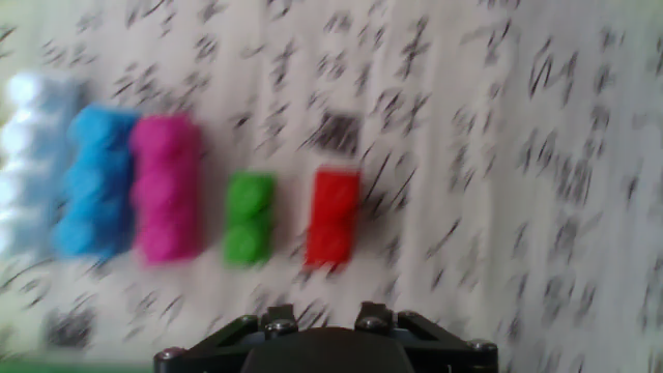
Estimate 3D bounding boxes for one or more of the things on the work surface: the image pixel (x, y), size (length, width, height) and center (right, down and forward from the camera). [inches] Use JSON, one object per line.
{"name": "blue toy brick", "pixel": [97, 221], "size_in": [3.6, 1.5, 2.2], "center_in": [-5.8, -0.1, 12.3]}
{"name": "magenta toy brick", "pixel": [166, 149], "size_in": [3.5, 2.0, 2.2], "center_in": [-4.4, 0.1, 12.4]}
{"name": "green toy brick", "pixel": [249, 201], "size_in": [2.4, 1.2, 1.5], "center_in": [-2.2, 0.8, 12.9]}

